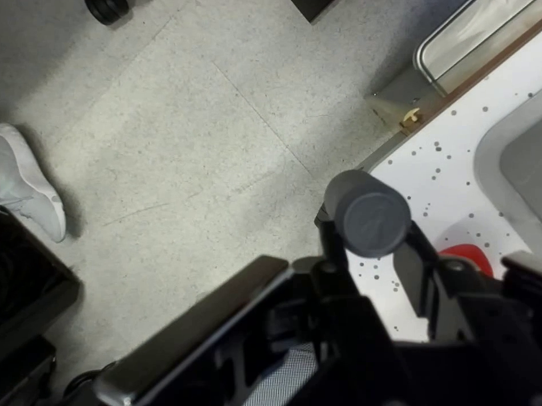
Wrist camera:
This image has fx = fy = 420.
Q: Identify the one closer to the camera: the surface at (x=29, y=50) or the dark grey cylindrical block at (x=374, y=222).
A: In the comparison between the surface at (x=29, y=50) and the dark grey cylindrical block at (x=374, y=222), the closer to the camera is the dark grey cylindrical block at (x=374, y=222).
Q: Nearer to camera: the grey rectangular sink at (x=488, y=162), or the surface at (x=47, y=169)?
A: Of the grey rectangular sink at (x=488, y=162) and the surface at (x=47, y=169), the lower depth value goes to the grey rectangular sink at (x=488, y=162).
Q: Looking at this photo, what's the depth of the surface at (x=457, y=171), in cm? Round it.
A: The scene depth at the surface at (x=457, y=171) is 25 centimeters.
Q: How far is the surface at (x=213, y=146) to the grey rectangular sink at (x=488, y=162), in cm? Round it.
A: Going straight from the surface at (x=213, y=146) to the grey rectangular sink at (x=488, y=162) covers 66 centimeters.
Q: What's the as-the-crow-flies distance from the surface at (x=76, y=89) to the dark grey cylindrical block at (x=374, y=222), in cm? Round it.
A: The real-world distance between the surface at (x=76, y=89) and the dark grey cylindrical block at (x=374, y=222) is approximately 88 centimeters.
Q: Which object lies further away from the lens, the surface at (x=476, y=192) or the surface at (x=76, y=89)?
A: Of the surface at (x=476, y=192) and the surface at (x=76, y=89), the one farther from the camera is the surface at (x=76, y=89).
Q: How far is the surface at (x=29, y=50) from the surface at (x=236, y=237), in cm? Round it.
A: As the crow flies, the surface at (x=29, y=50) to the surface at (x=236, y=237) is 55 centimeters.
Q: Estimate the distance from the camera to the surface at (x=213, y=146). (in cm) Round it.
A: The distance between the camera and the surface at (x=213, y=146) comes out to 85 centimeters.
